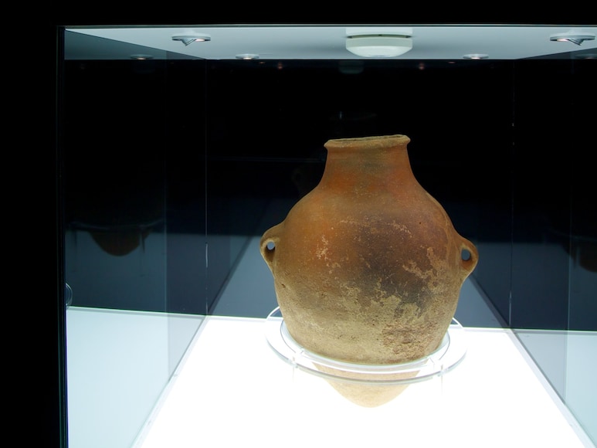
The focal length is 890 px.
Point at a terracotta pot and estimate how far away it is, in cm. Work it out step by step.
Position in the image: (368, 259)
Endpoints: (361, 138), (374, 363)
Size in the image = sqrt((374 - 361)^2 + (363 - 138)^2) = 225 px
Real size: about 33.5 cm
Distance = focal length * real size / size in the image = 890 * 33.5 / 225 = 132.5 cm
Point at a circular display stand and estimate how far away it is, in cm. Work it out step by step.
Position in the image: (361, 370)
Endpoints: (271, 347), (457, 364)
Size in the image = sqrt((457 - 271)^2 + (364 - 347)^2) = 187 px
Real size: about 28.4 cm
Distance = focal length * real size / size in the image = 890 * 28.4 / 187 = 135.2 cm
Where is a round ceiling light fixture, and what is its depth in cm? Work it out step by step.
Position in the image: (378, 45)
Endpoints: (345, 45), (412, 45)
Size in the image = 412 - 345 = 67 px
Real size: about 9.4 cm
Distance = focal length * real size / size in the image = 890 * 9.4 / 67 = 124.9 cm
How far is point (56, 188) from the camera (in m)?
1.143
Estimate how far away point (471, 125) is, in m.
1.687
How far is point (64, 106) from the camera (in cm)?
114.9
